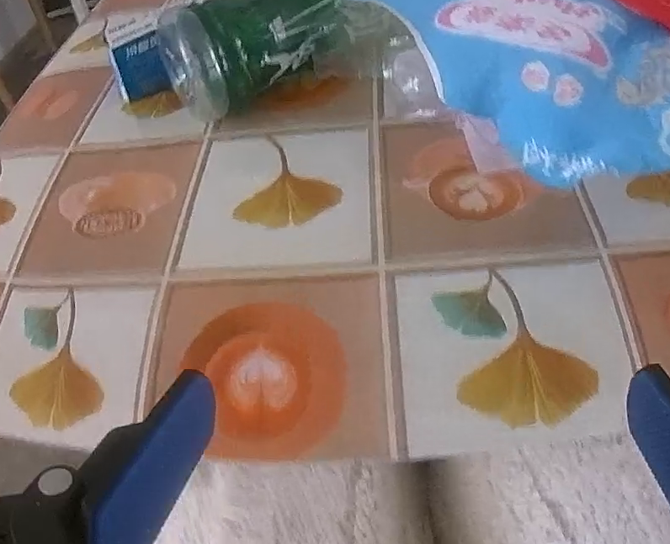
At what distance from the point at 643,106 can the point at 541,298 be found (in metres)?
0.09

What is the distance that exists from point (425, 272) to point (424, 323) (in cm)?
2.5

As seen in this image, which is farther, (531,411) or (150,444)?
(531,411)

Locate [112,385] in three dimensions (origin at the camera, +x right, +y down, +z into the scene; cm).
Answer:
(-9.6, 4.9, 20.3)

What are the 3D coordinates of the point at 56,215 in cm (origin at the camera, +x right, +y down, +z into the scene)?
(-16.2, -2.9, 26.8)

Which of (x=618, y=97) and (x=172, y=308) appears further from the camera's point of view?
(x=172, y=308)

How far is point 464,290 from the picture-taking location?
0.692 feet

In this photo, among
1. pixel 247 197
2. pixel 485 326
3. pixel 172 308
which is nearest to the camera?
pixel 485 326

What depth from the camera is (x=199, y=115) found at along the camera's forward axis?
0.29 meters

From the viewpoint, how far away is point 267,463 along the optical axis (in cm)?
18.2

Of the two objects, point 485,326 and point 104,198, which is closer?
point 485,326

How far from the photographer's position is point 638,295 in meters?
0.20

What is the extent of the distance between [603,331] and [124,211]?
240 millimetres

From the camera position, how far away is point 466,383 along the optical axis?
0.19 meters

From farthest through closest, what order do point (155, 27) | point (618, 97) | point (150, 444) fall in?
point (155, 27), point (618, 97), point (150, 444)

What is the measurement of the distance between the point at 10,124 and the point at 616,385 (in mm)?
421

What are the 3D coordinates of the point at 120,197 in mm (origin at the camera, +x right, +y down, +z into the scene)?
(-120, -39, 270)

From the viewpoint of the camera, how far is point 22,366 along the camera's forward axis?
8.35 inches

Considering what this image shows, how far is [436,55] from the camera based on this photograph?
20.4cm

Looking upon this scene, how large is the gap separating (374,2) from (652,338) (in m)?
0.21

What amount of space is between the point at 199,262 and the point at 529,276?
0.15 metres

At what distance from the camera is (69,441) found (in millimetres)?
191

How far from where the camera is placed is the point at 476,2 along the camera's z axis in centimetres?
19.3
